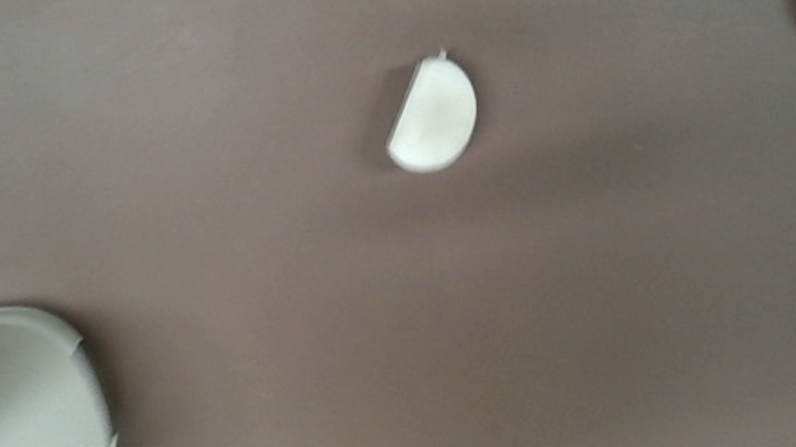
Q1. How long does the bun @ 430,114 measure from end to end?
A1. That's around 6.4 cm.

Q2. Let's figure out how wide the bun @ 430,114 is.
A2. It measures about 4.3 cm.

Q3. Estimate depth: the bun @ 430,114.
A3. Somewhere near 38.5 cm.

